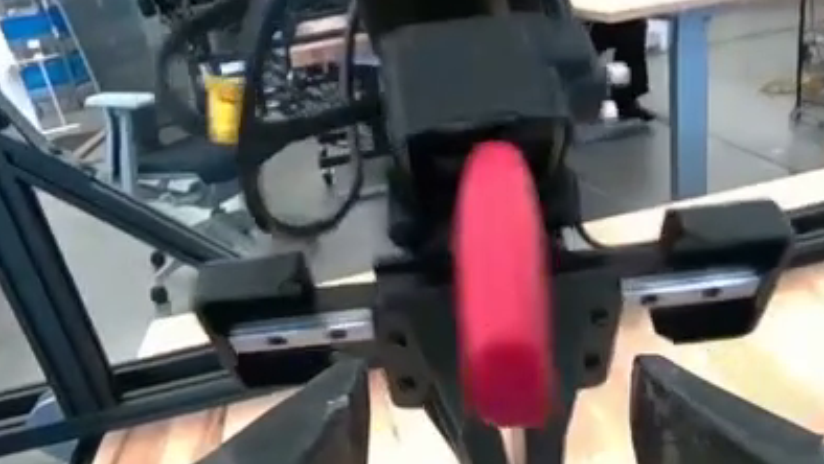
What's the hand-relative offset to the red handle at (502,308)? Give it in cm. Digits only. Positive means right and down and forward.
(0.0, -1.1, 0.5)

